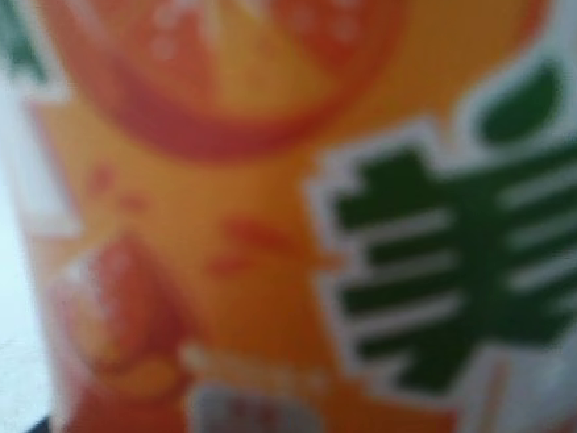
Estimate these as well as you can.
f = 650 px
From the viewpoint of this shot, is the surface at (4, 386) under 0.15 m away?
No.
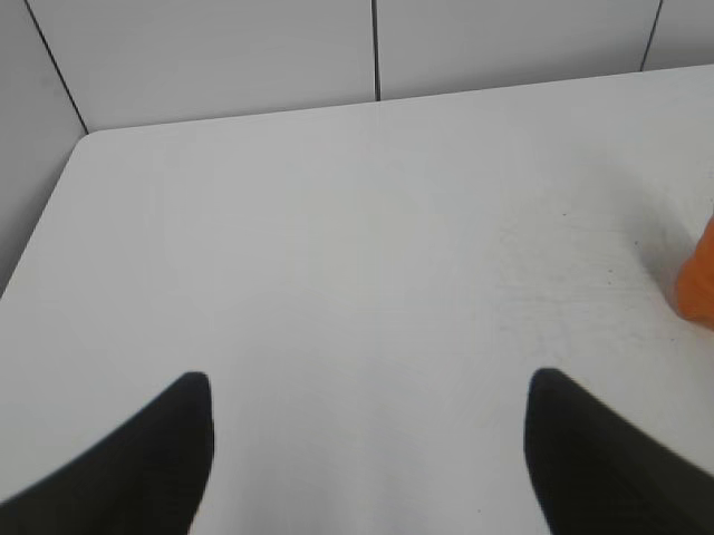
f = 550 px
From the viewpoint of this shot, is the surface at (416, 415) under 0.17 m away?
No.
